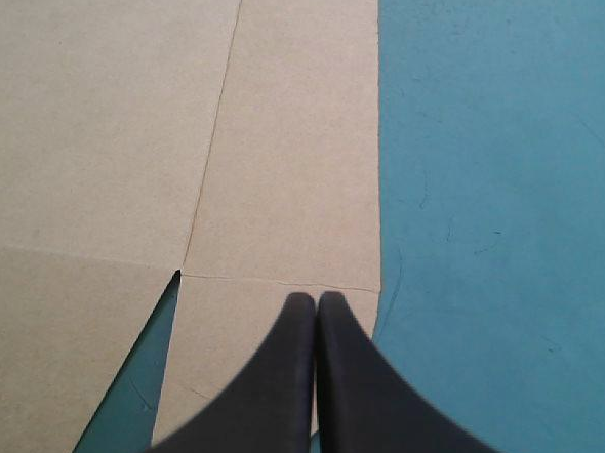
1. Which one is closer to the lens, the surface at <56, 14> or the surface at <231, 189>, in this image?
The surface at <231, 189>.
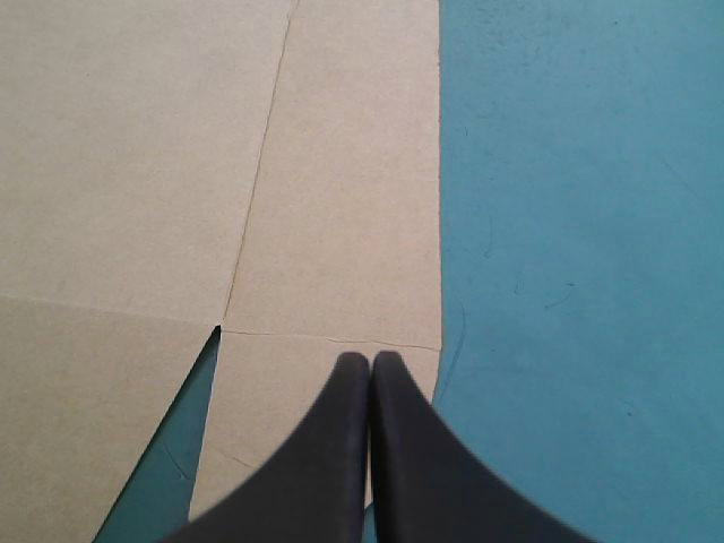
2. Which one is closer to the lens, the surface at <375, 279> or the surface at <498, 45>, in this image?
The surface at <375, 279>.
